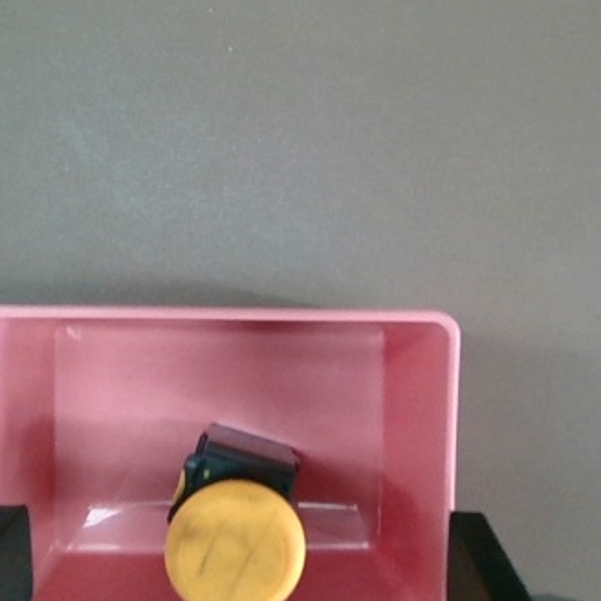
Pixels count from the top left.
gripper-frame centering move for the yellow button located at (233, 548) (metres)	left by 0.005, down by 0.020
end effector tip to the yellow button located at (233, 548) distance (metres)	0.035
